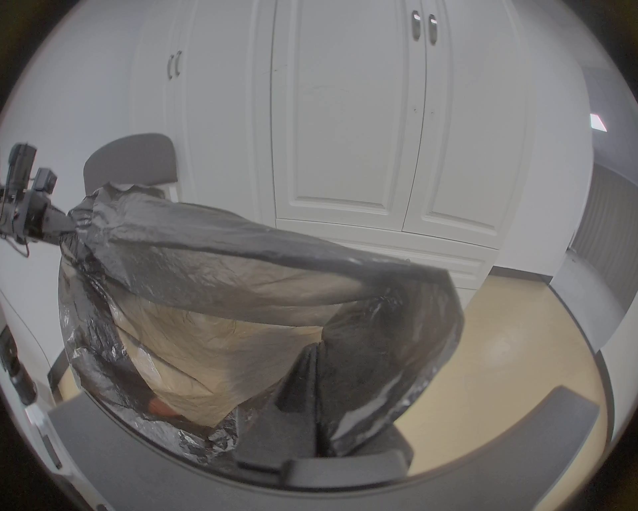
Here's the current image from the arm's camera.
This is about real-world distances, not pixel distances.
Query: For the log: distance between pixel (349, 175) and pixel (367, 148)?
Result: 3 inches
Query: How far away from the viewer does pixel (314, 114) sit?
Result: 14 inches
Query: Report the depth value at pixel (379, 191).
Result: 17 inches
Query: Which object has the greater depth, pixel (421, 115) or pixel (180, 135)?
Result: pixel (180, 135)
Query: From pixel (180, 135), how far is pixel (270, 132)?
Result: 15 inches
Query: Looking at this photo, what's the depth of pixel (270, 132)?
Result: 16 inches
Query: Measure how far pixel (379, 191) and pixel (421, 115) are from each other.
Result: 9 inches
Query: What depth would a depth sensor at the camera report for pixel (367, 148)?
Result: 15 inches
